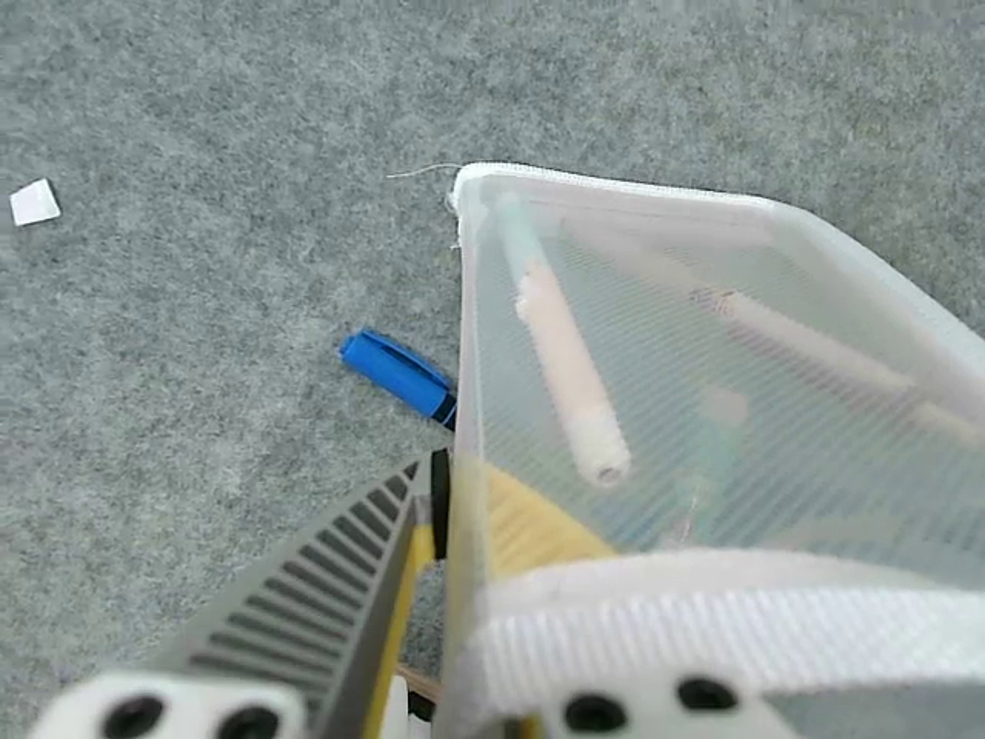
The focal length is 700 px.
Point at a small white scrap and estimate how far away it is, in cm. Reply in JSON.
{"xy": [34, 202], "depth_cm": 22.6}
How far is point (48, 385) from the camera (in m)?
0.229
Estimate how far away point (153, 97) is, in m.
0.228
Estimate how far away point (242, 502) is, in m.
0.242
